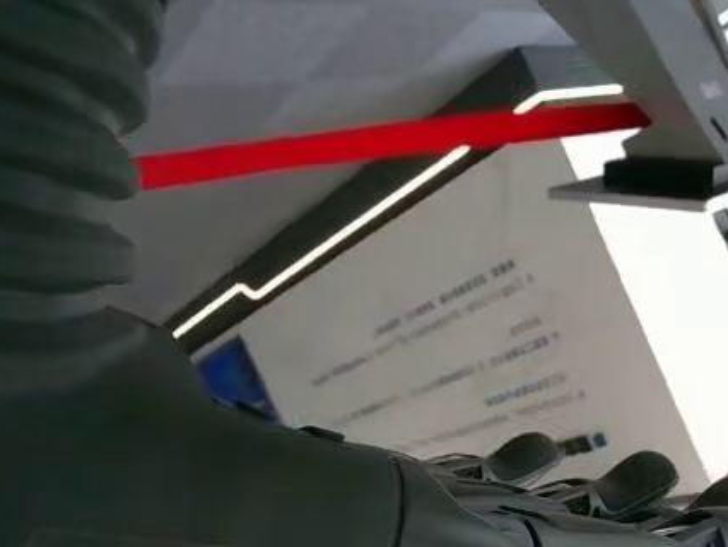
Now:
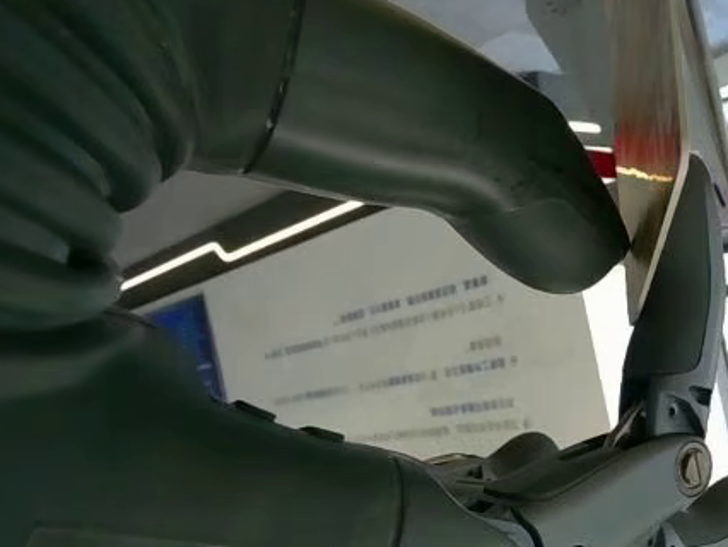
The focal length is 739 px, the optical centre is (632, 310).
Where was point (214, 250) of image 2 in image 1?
[241, 290]
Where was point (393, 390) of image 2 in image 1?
[443, 390]
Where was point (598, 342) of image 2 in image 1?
[634, 302]
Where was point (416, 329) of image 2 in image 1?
[452, 326]
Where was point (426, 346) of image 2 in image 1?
[465, 341]
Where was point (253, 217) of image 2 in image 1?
[272, 251]
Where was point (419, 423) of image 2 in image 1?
[476, 415]
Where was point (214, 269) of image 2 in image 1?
[246, 309]
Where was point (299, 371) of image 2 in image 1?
[348, 390]
